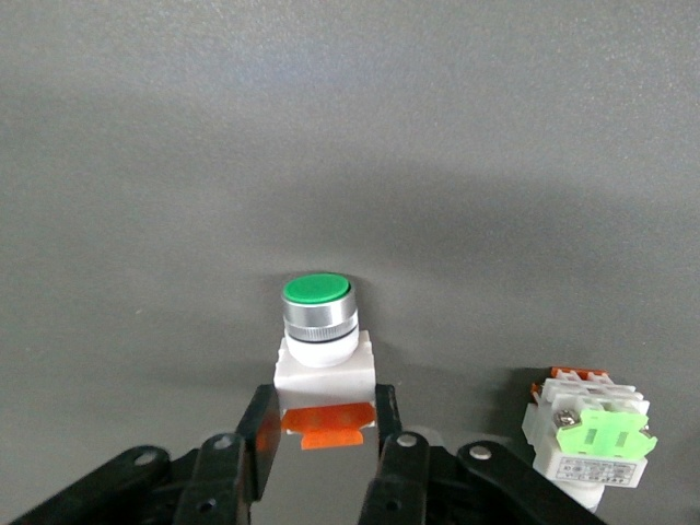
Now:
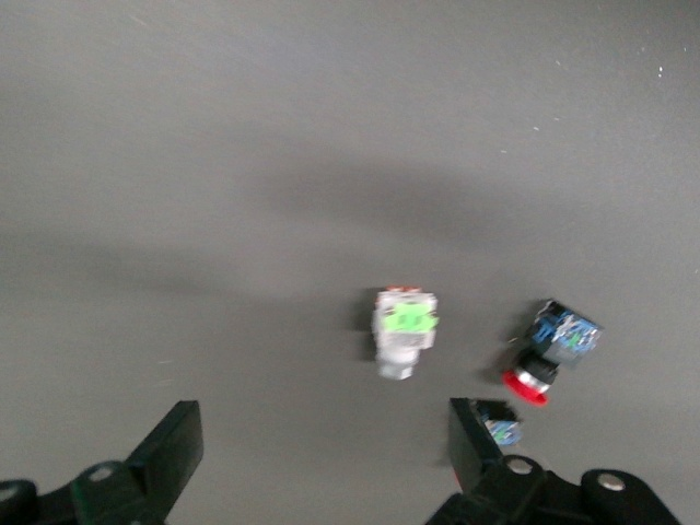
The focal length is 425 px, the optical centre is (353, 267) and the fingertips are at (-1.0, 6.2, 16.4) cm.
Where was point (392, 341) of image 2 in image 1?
[569, 471]
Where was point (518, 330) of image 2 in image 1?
out of view
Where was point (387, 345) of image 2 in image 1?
[560, 476]
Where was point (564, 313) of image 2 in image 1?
out of view
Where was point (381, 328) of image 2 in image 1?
[551, 443]
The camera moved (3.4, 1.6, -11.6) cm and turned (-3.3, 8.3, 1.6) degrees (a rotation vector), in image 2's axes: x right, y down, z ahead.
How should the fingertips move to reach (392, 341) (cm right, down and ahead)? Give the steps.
Match in image 1: (569, 471)
Lens distortion: small
Corrected for the turn = (569, 471) rotated by (3.3, -8.3, -1.6) degrees = (497, 426)
Parallax in x = 497 - 392 = 105 px
Pixels from centre = 497 - 353 = 144 px
Depth = (focal length × move right - pixels from centre × move ahead) / parallax = (425 × 3.4 - 144 × (-11.6)) / 105 = (1445 - (-1670.4)) / 105 = 3115.4 / 105 = 29.7 cm
Right of the camera = (x - centre x) × depth / focal length = (392 - 353) × 29.7 / 425 = 2.7 cm
Down from the camera = (y - centre y) × depth / focal length = (341 - 267) × 29.7 / 425 = 5.2 cm
Offset = (right, down, depth) - fingertips = (2.7, 5.2, 29.7) - (-1.0, 6.2, 16.4) = (3.7, -1.0, 13.3) cm
Between the fingers? no
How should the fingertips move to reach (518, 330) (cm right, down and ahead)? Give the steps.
Match in image 1: out of view, so can't triangulate
Depth by eye ≈ 33.9 cm
Right of the camera ≈ 13.3 cm
Down from the camera ≈ 5.1 cm
Offset = (right, down, depth) - fingertips = (13.3, 5.1, 33.9) - (-1.0, 6.2, 16.4) = (14.3, -1.1, 17.5) cm
Between the fingers? no
